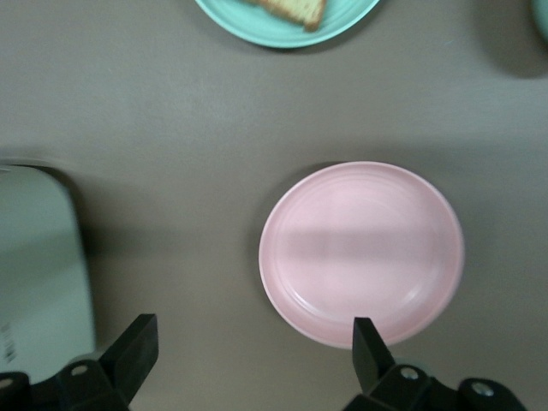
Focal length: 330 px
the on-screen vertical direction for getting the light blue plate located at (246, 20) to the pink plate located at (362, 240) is down
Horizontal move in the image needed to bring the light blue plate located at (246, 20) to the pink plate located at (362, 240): right.
